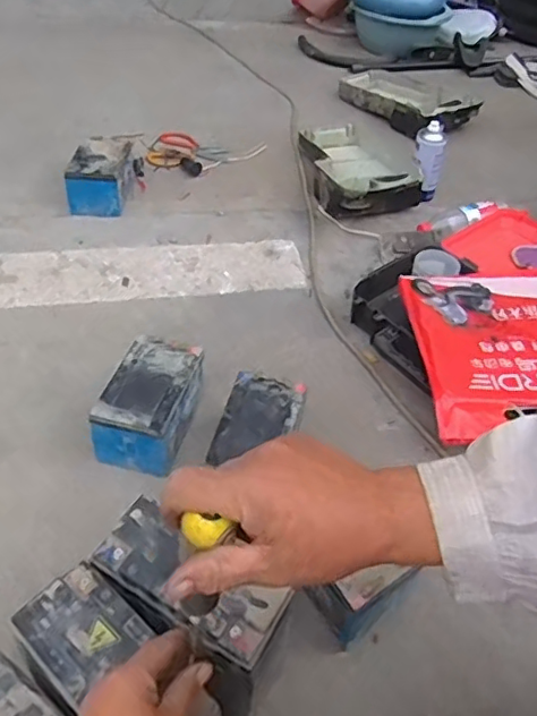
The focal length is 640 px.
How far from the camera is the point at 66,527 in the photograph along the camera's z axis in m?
0.847

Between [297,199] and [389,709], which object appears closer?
[389,709]

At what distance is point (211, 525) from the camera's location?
0.385m

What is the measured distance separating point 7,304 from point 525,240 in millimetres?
1037

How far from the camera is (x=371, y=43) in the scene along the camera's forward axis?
2195 millimetres

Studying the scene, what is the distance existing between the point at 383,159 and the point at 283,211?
0.344 m

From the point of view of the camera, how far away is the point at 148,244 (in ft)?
4.173

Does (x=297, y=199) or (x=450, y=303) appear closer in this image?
(x=450, y=303)

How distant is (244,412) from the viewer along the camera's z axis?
86.7 centimetres

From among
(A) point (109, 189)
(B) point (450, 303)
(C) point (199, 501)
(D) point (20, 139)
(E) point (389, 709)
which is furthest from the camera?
(D) point (20, 139)

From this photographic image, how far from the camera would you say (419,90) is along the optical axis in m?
1.764

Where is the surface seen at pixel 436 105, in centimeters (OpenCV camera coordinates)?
(46.5, -69.7, 165.0)

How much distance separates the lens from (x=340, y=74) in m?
1.892

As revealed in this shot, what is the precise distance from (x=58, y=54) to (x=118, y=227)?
100.9 centimetres

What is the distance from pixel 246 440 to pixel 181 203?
719 millimetres

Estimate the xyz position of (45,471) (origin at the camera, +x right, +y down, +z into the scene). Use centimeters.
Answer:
(-28.0, 13.7, 88.1)

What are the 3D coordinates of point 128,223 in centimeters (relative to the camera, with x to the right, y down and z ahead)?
(-28.7, -28.2, 132.1)

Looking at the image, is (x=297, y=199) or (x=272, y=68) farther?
(x=272, y=68)

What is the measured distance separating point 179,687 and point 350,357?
25.38 inches

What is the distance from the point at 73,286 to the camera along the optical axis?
1.172 m

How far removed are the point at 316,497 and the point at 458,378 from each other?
600mm

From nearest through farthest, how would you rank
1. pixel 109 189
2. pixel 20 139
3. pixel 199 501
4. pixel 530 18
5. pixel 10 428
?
pixel 199 501 → pixel 10 428 → pixel 109 189 → pixel 20 139 → pixel 530 18

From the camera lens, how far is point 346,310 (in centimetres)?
114.2
